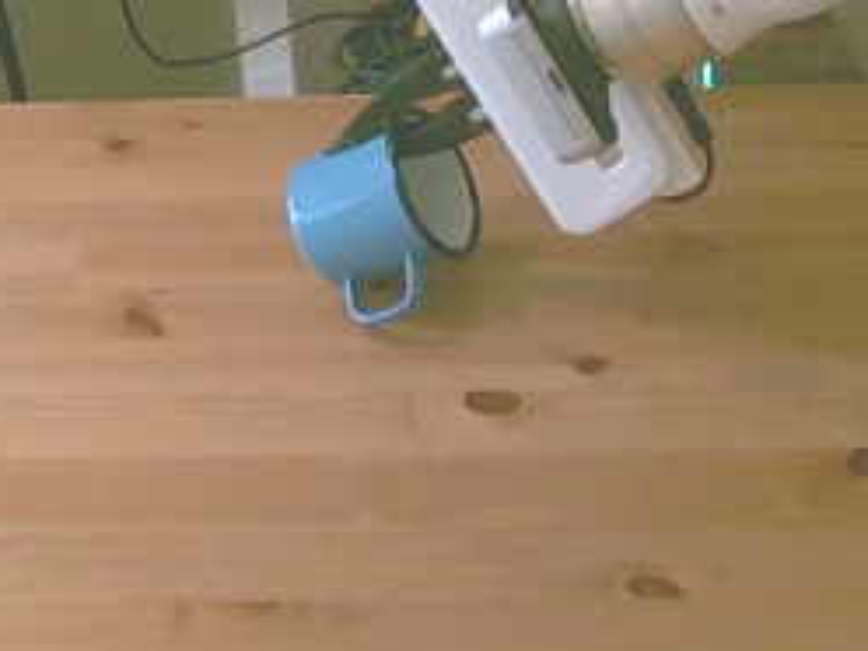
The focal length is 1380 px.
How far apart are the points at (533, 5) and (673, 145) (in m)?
0.105
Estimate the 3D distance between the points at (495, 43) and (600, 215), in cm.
10.8
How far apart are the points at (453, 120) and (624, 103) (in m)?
0.093
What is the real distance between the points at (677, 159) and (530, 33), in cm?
10.3
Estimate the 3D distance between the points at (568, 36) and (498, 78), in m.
0.049
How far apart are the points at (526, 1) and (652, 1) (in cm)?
7.2
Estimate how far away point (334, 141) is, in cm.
75.5
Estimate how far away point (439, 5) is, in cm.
69.5
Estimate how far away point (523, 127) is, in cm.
71.4
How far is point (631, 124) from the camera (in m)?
0.698
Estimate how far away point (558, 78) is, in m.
0.700
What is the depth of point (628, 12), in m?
0.645
